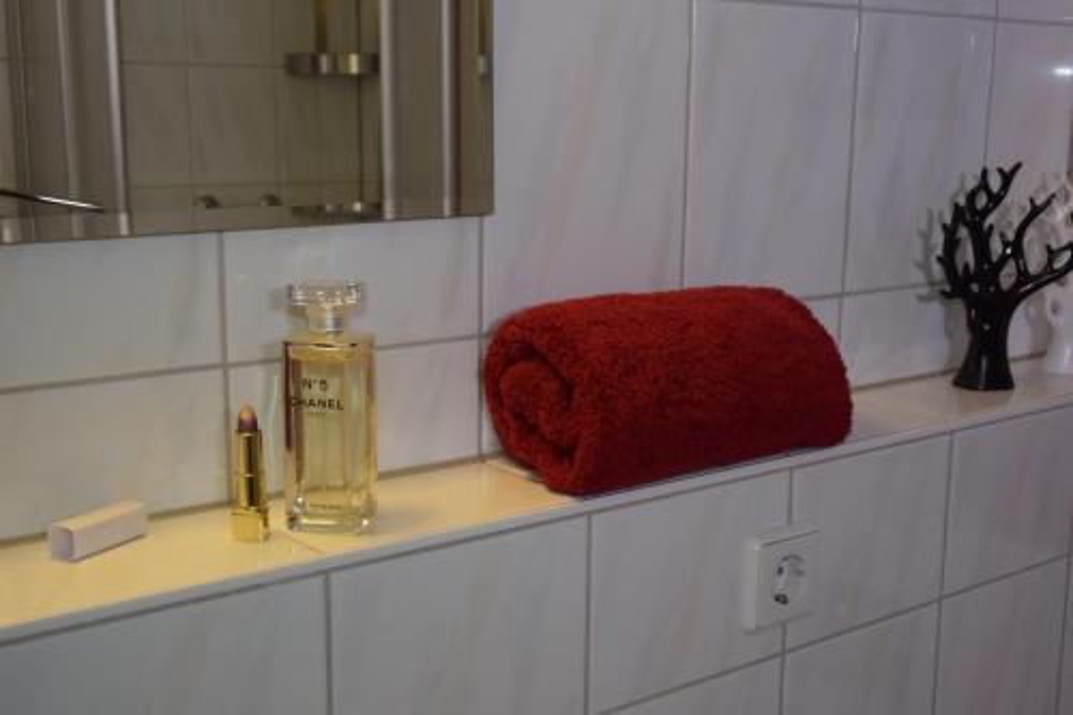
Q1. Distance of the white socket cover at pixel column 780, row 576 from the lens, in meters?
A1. Around 1.59 m

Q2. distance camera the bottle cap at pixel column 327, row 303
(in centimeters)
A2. Around 140 cm

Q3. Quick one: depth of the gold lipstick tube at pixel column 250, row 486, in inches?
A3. Around 54 in

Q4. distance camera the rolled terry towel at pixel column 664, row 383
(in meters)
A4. Around 1.46 m

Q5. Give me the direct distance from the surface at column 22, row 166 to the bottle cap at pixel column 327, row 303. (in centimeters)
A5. Around 21 cm

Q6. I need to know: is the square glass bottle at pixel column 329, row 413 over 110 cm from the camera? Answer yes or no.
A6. Yes

